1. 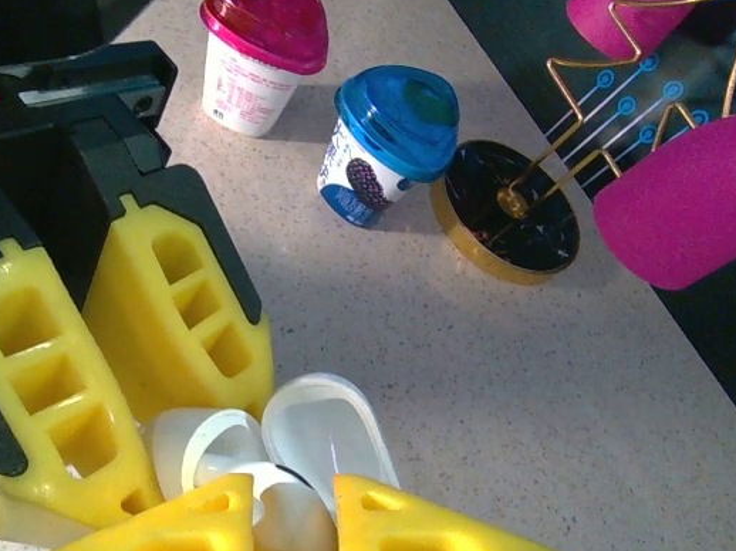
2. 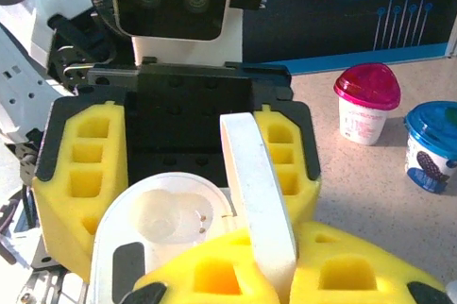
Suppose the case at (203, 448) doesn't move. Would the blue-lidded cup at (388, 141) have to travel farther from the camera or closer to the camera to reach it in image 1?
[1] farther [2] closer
2
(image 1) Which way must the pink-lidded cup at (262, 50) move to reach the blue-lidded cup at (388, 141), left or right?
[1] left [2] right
2
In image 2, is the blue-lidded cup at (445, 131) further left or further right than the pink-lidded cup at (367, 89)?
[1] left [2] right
2
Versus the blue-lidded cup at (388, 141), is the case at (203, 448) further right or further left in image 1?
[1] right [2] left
2
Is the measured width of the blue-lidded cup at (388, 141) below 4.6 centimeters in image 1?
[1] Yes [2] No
2
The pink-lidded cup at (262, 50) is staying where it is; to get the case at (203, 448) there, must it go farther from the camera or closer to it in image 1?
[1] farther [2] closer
1
